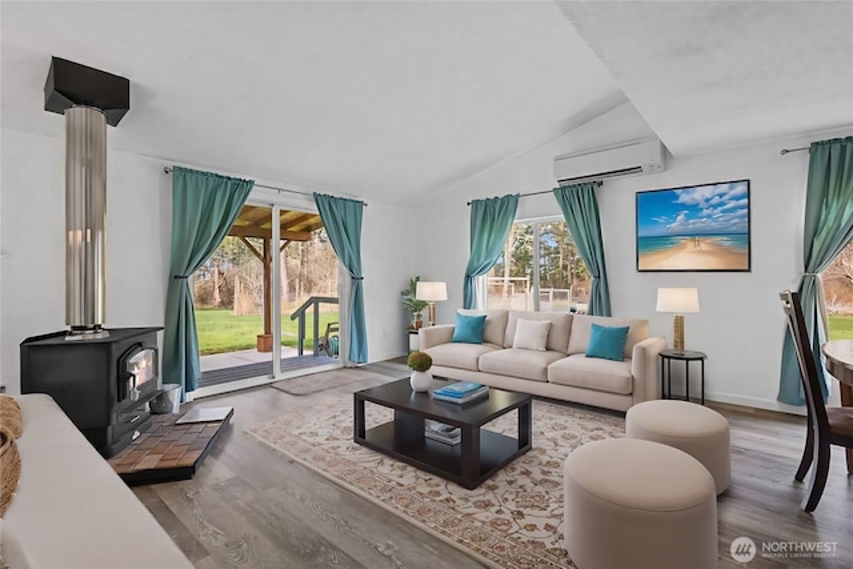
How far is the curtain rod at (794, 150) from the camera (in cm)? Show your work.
Edges: (779, 152), (809, 149)
Real size ≈ 27.2 cm
Size in the image = √((809 - 779)² + (152 - 149)²) = 30 px
Focal length ≈ 420 px
Distance = focal length × real size / size in the image = 420 × 27.2 / 30 = 380.8 cm
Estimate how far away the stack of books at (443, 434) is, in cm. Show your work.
Edges: (425, 428), (461, 438)
Real size ≈ 27.0 cm
Size in the image = √((461 - 425)² + (438 - 428)²) = 37 px
Distance = focal length × real size / size in the image = 420 × 27.0 / 37 = 306.5 cm
